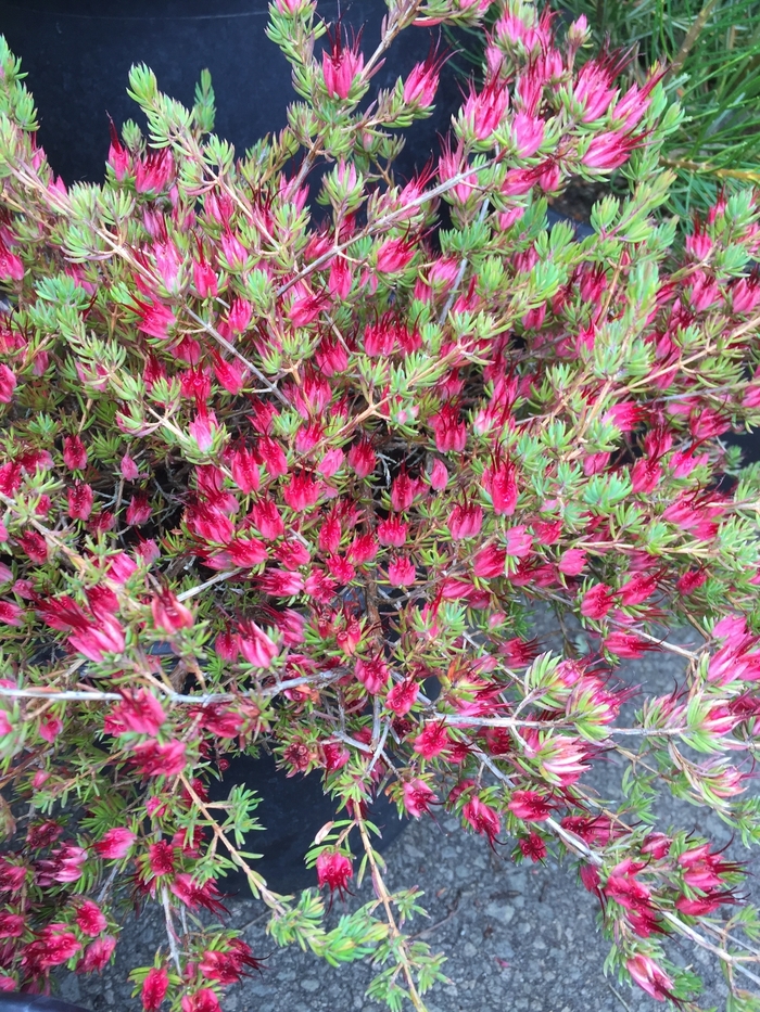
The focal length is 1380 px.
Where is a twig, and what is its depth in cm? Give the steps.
Location: (171, 929)
Edges: (162, 885), (180, 975)
Apparent span = sqrt((180 - 162)^2 + (975 - 885)^2) = 92 px
True span: about 5.4 cm
Depth = focal length * true span / apparent span = 1380 * 5.4 / 92 = 81.0 cm
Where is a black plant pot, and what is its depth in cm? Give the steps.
Location: (289, 823)
Edges: (211, 797), (400, 832)
Apparent span = sqrt((400 - 211)^2 + (832 - 797)^2) = 192 px
True span: about 14.9 cm
Depth = focal length * true span / apparent span = 1380 * 14.9 / 192 = 107.1 cm
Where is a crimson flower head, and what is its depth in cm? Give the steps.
Location: (341, 65)
Edges: (337, 98), (341, 29)
Apparent span = sqrt((341 - 337)^2 + (98 - 29)^2) = 69 px
True span: about 4.2 cm
Depth = focal length * true span / apparent span = 1380 * 4.2 / 69 = 84.0 cm
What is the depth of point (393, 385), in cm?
83.4
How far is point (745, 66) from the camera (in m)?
1.35
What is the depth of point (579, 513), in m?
0.84
